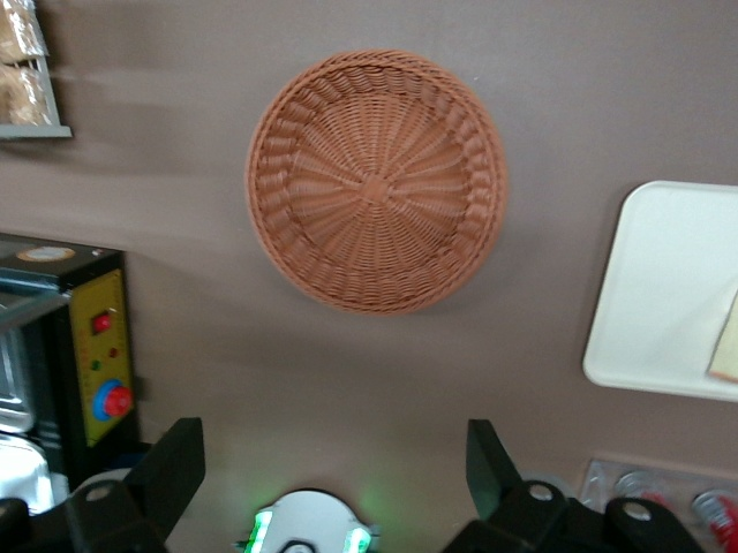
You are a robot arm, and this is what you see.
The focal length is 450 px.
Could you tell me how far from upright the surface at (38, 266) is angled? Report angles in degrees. 3 deg.
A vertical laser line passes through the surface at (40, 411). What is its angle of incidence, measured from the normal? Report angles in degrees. 15 deg.
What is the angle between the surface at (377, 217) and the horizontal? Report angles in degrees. 2 deg.
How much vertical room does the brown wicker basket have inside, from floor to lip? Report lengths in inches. 1.8 inches.
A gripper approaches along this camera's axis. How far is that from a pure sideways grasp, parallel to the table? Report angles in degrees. 70 deg.
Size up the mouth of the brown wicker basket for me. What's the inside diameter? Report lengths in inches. 10.9 inches.
